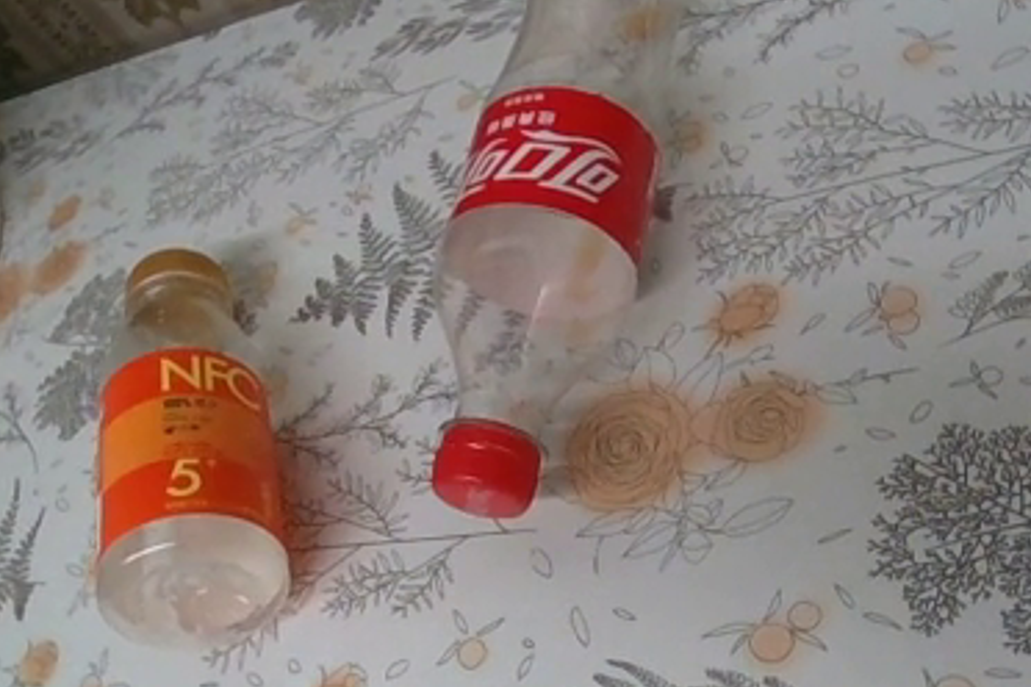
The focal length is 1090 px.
### Lit by the same flash from equal distance, which of the red-labelled bottle near [544, 239] or the red cap near [489, 461] would block more of the light?
the red-labelled bottle

### In image coordinates where y increases downward, which object has the smaller y value: the red cap near [489, 461] or the red-labelled bottle near [544, 239]?
the red-labelled bottle

### Someone mistakenly called the bigger of these two the smaller one. Which did they call smaller, the red cap near [489, 461] or the red-labelled bottle near [544, 239]?
the red-labelled bottle

### If each half of the frame held a separate inventory, which half's inventory, left or right, would be missing the orange label near [187, 447]?
right

### If the red-labelled bottle near [544, 239] were knocked directly away from the orange label near [187, 447], would it slide toward the right or left edge of the picture?
right

